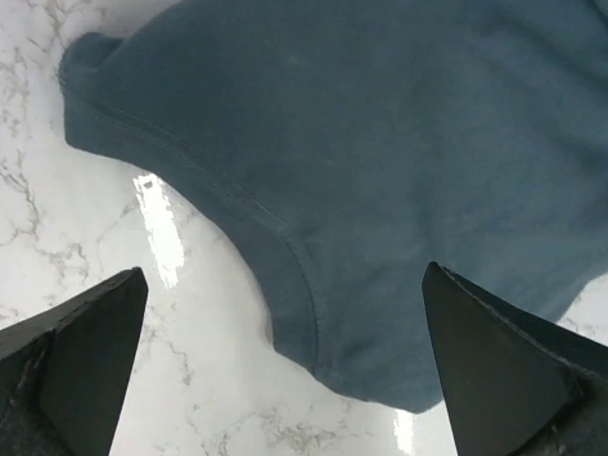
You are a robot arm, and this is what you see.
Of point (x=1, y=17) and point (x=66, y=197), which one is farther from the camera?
point (x=66, y=197)
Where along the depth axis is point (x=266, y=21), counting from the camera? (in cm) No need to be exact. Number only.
19
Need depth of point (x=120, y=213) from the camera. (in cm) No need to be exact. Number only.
23
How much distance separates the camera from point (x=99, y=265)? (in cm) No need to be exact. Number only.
24
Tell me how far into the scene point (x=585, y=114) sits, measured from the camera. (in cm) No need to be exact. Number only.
24
